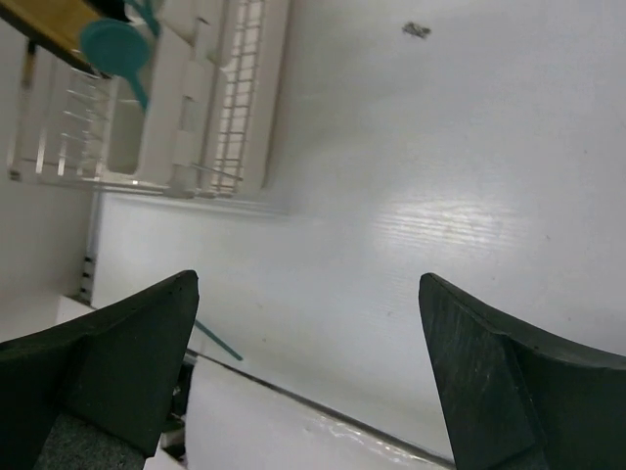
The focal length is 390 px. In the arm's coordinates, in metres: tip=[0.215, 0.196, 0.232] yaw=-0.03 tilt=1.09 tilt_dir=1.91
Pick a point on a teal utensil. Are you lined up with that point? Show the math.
Teal utensil: at (113, 46)
Spot straight below the gripper: (463, 276)
Offset right in the picture: about -0.165 m
Offset up in the picture: about 0.154 m
Picture right, in the arm's axes = (cos(yaw), sin(yaw)) = (cos(-0.03), sin(-0.03)) = (1.000, -0.030)
Picture up, in the arm's axes = (-sin(yaw), cos(yaw)) = (0.030, 1.000)
Move = offset right * picture right + offset up * picture up = -0.165 * (1.000, -0.030) + 0.154 * (0.030, 1.000) = (-0.160, 0.159) m
New position = tip + move = (0.215, 0.196) + (-0.160, 0.159) = (0.055, 0.355) m
Distance to move = sqrt((-0.160)^2 + 0.159^2) = 0.226 m
Lined up (within 0.02 m)? 0.226 >= 0.02, so no
